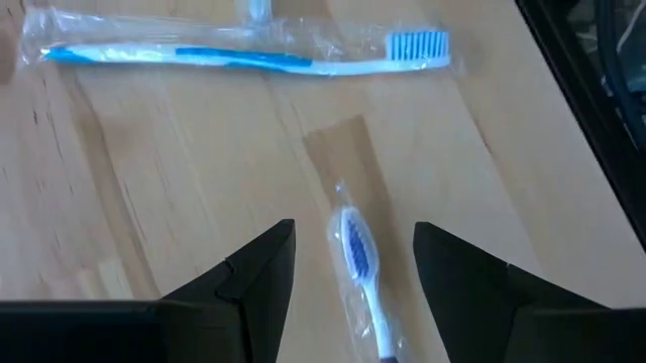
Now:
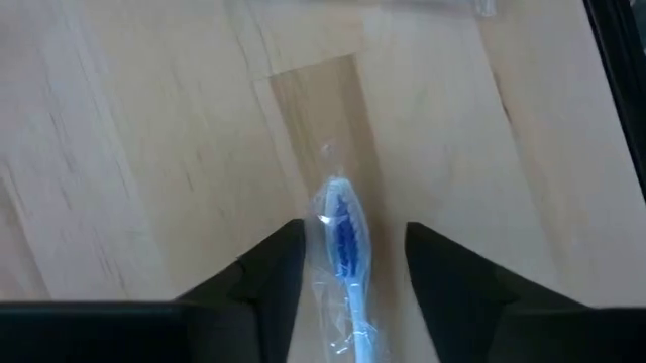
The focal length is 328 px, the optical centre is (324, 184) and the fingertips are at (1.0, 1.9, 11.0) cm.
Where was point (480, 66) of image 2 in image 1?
[462, 113]
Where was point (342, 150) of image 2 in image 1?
[356, 185]
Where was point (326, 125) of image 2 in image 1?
[346, 168]
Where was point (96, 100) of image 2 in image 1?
[190, 164]
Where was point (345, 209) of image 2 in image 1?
[354, 229]
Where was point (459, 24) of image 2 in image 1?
[441, 85]
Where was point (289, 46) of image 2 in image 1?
[314, 115]
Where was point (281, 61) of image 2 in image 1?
[308, 125]
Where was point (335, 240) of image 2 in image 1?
[349, 251]
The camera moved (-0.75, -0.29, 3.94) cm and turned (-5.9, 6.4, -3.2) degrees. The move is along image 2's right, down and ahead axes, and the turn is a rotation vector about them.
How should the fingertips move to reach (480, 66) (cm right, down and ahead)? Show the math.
Match in image 1: (462, 113)
Lens distortion: small
Without the rotation = (462, 113) rotated by (5.9, -6.4, 3.2) degrees = (428, 87)
Parallax in x = 428 - 480 = -52 px
Pixels from centre = 428 - 324 = 104 px
Depth = (focal length · move right - pixels from centre · move ahead) / parallax = (328 · (-0.75) - 104 · 3.94) / (-52) = (-246 - 409.76) / (-52) = -655.76 / (-52) = 12.6 cm
Right of the camera = (x - centre x) · depth / focal length = (480 - 324) · 12.6 / 328 = 6.0 cm
Down from the camera = (y - centre y) · depth / focal length = (66 - 184) · 12.6 / 328 = -4.5 cm
Offset = (right, down, depth) - fingertips = (6.0, -4.5, 12.6) - (1.0, 1.9, 11.0) = (5.0, -6.4, 1.6) cm
Between the fingers? no
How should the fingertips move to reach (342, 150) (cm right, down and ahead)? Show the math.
Match in image 1: (356, 185)
Lens distortion: small
Without the rotation = (356, 185) rotated by (5.9, -6.4, 3.2) degrees = (320, 152)
Parallax in x = 320 - 342 = -22 px
Pixels from centre = 320 - 324 = -4 px
Depth = (focal length · move right - pixels from centre · move ahead) / parallax = (328 · (-0.75) - (-4) · 3.94) / (-22) = (-246 - (-15.76)) / (-22) = -230.24 / (-22) = 10.5 cm
Right of the camera = (x - centre x) · depth / focal length = (342 - 324) · 10.5 / 328 = 0.6 cm
Down from the camera = (y - centre y) · depth / focal length = (150 - 184) · 10.5 / 328 = -1.1 cm
Offset = (right, down, depth) - fingertips = (0.6, -1.1, 10.5) - (1.0, 1.9, 11.0) = (-0.4, -3.0, -0.5) cm
Between the fingers? no
